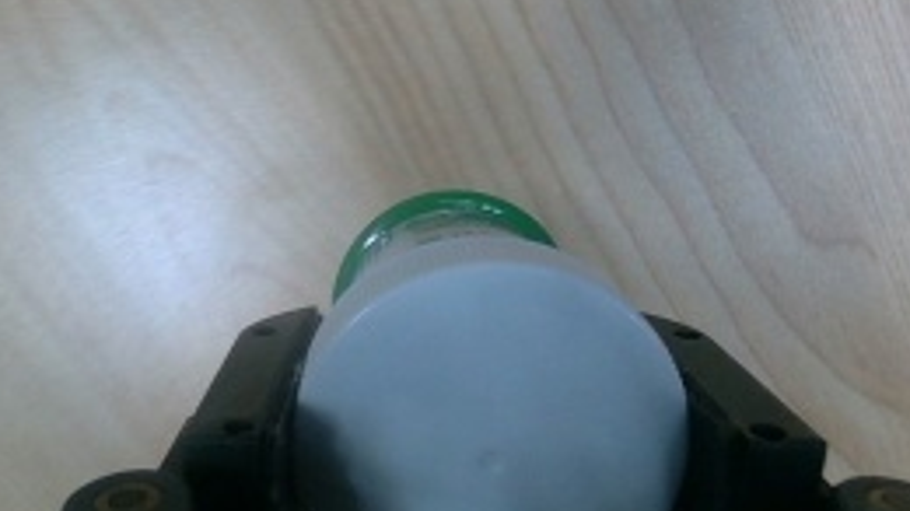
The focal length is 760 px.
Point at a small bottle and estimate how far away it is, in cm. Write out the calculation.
Position in the image: (491, 418)
Opposite edges: (313, 350), (677, 488)
Size in pixels = sqrt((677 - 313)^2 + (488 - 350)^2) = 389 px
Physical size: about 4.0 cm
Depth = focal length * physical size / size in pixels = 760 * 4.0 / 389 = 7.8 cm
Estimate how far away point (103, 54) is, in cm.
16.0
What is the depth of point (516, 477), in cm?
7.7
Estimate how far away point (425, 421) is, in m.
0.08
